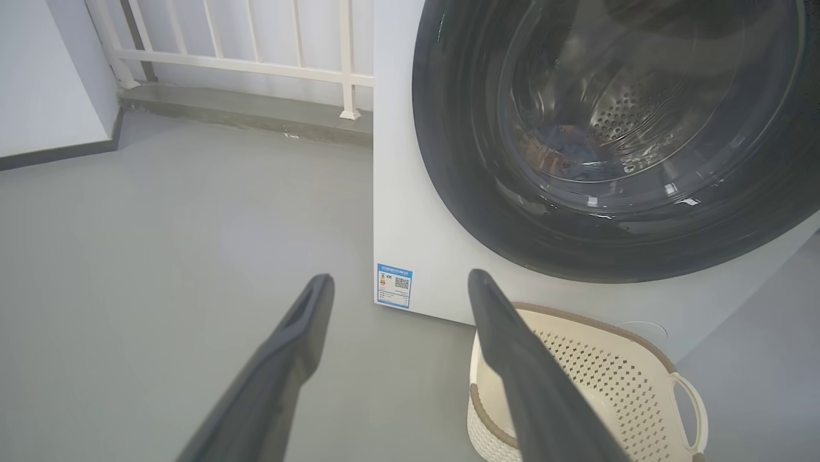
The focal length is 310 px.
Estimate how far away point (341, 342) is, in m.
0.602
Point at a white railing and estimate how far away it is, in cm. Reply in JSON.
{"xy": [243, 65], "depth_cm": 123.2}
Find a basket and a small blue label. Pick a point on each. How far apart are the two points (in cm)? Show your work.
Basket: pixel (596, 385), depth: about 55.3 cm
Small blue label: pixel (394, 285), depth: about 60.5 cm
Gap across the image: about 40.6 cm
Depth gap = 60.5 - 55.3 = 5.2 cm
Total distance = sqrt(gap across the image^2 + depth gap^2) = sqrt(40.6^2 + 5.2^2) = 40.9 cm
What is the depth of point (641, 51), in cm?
32.1
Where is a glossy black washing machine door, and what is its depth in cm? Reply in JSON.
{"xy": [461, 160], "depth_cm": 39.6}
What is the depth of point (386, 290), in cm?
62.3
